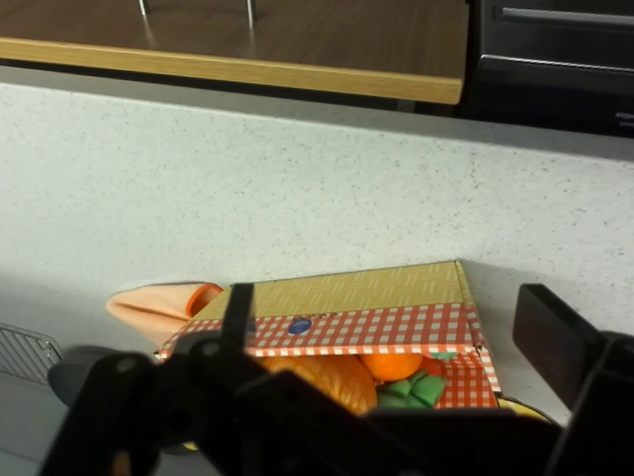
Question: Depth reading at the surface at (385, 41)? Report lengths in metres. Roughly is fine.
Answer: ~0.41 m

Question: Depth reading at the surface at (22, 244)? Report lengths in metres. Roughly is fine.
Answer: ~0.52 m

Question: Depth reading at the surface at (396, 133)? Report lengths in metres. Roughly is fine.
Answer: ~0.32 m

